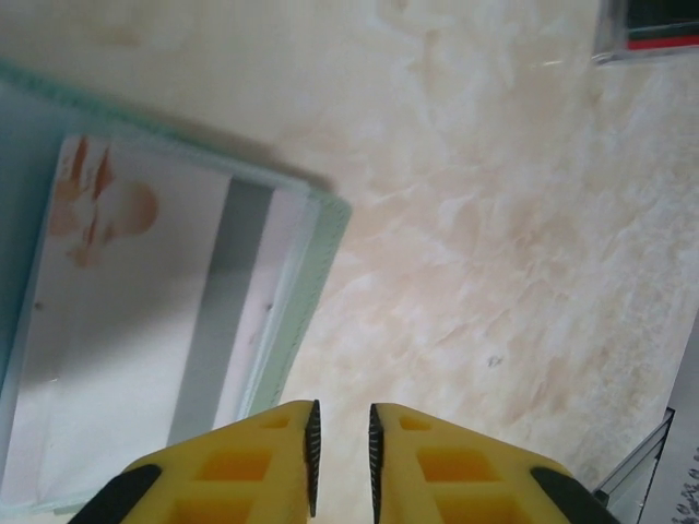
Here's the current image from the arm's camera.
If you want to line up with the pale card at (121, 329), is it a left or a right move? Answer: Left.
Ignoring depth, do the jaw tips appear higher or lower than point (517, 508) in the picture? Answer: Higher.
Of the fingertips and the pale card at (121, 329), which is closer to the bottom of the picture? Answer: The fingertips.
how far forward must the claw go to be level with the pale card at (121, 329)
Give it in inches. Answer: Approximately 0.7 inches.
